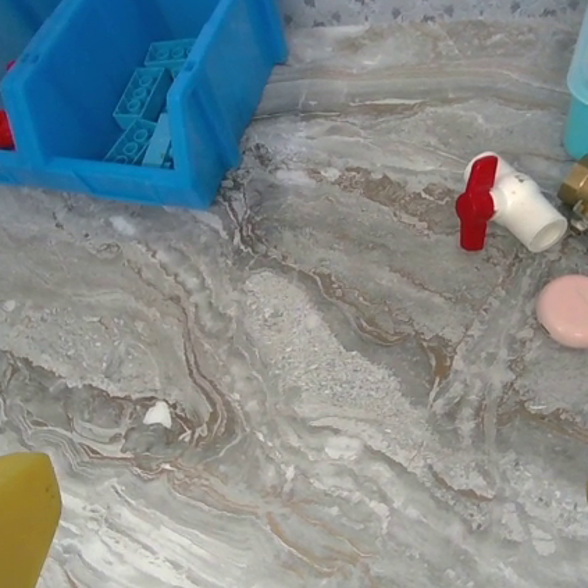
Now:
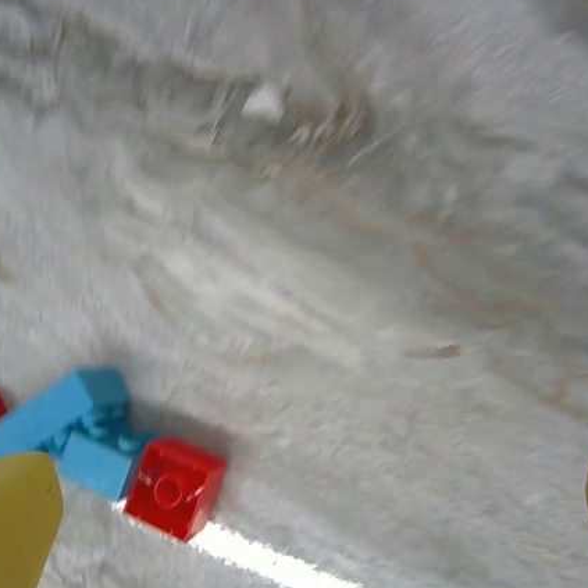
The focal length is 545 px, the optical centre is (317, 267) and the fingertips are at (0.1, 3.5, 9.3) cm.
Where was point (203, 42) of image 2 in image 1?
[115, 373]
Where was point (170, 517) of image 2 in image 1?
out of view
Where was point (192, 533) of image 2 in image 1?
out of view
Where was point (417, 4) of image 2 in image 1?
[260, 335]
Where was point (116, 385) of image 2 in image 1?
out of view
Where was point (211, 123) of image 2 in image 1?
[121, 433]
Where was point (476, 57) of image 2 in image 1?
[300, 370]
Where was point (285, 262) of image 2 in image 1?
[175, 540]
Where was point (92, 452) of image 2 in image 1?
out of view
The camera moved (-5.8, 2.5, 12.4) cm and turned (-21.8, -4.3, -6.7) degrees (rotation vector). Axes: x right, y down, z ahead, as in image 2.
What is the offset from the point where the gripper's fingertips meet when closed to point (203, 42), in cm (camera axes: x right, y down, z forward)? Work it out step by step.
In image 1: (115, 373)
Lens distortion: small
With the camera's turn undone = (115, 373) rotated by (21.8, 4.3, 6.7) degrees = (161, 142)
Shift in y = 142 − 42 = 100 px
Pixels from centre = 142 − 267 = -125 px
Depth = (focal length × move down − pixels from centre × move ahead) / shift = (545 × 2.5 − (-125) × 12.4) / 100 = (1362.5 − (-1550)) / 100 = 2912.5 / 100 = 29.1 cm
Right of the camera = (x − centre x) × depth / focal length = (203 − 317) × 29.1 / 545 = -6.1 cm
Down from the camera = (y − centre y) × depth / focal length = (42 − 267) × 29.1 / 545 = -12.0 cm
Offset = (right, down, depth) − fingertips = (-6.1, -12.0, 29.1) − (0.1, 3.5, 9.3) = (-6.2, -15.5, 19.8) cm
Is that point where the fingertips would close? no
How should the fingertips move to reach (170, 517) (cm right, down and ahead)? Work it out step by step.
In image 1: out of view, so can't triangulate
Estimated depth ≈ 22.7 cm
Right of the camera = (x − centre x) × depth / focal length = (170 − 317) × 22.7 / 545 = -6.1 cm
Down from the camera = (y − centre y) × depth / focal length = (517 − 267) × 22.7 / 545 = 10.4 cm
Offset = (right, down, depth) − fingertips = (-6.1, 10.4, 22.7) − (0.1, 3.5, 9.3) = (-6.2, 6.9, 13.4) cm
Is that point where the fingertips would close? no
